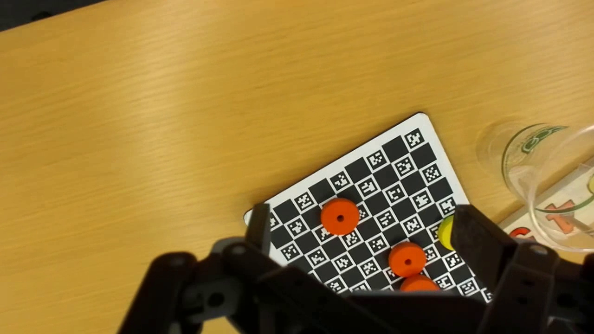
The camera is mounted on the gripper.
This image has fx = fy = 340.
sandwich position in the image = no sandwich in view
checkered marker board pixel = <383, 218>
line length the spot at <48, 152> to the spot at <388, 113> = 33.4 centimeters
